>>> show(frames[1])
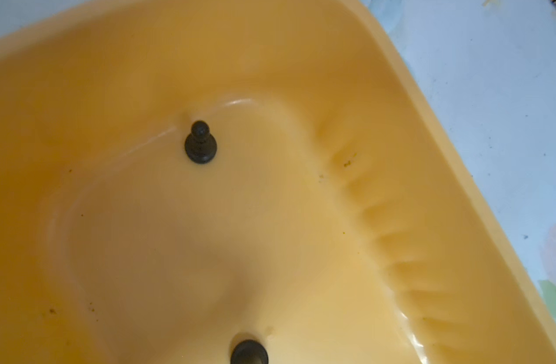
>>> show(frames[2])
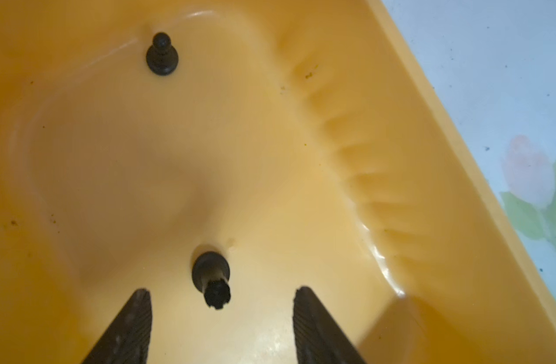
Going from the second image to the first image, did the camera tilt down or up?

Up

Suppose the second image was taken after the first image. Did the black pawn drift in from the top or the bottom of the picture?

The bottom

